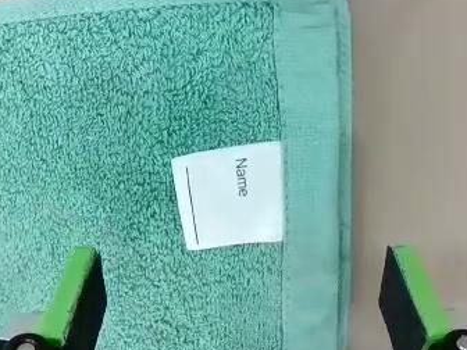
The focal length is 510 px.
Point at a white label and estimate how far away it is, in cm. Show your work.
Location: (228, 195)
Opposite edges: (177, 201), (284, 191)
Apparent size = √((284 − 177)² + (201 − 191)²) = 107 px
Physical size ≈ 3.2 cm
Depth = focal length × physical size / apparent size = 510 × 3.2 / 107 = 15.3 cm
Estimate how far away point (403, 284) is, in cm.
10.9
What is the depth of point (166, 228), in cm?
15.6
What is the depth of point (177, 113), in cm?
14.4
